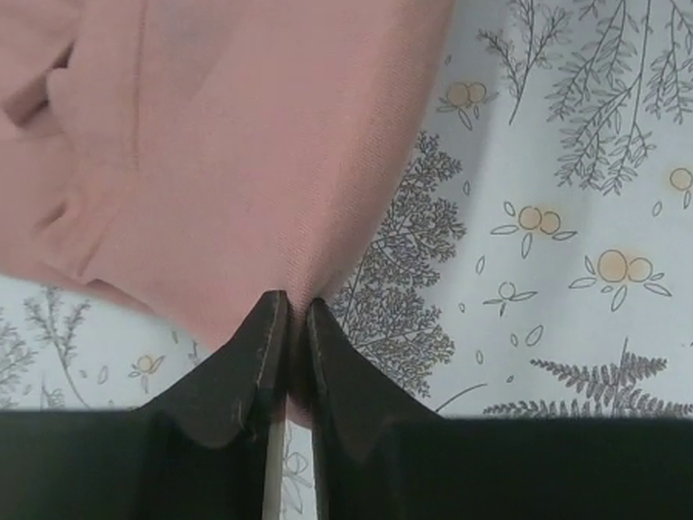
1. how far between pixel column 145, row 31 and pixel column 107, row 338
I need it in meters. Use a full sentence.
In the real scene, pixel column 145, row 31 and pixel column 107, row 338 are separated by 0.147 m, point to point.
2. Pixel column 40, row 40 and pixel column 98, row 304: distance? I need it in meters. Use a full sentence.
A straight line from pixel column 40, row 40 to pixel column 98, row 304 would be 0.138 m long.
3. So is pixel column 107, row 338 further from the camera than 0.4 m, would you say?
No.
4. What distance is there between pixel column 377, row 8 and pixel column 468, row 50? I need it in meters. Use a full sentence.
The distance from pixel column 377, row 8 to pixel column 468, row 50 is 0.119 m.
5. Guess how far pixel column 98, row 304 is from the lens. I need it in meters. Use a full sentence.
From where the picture was taken, pixel column 98, row 304 is about 0.290 m away.
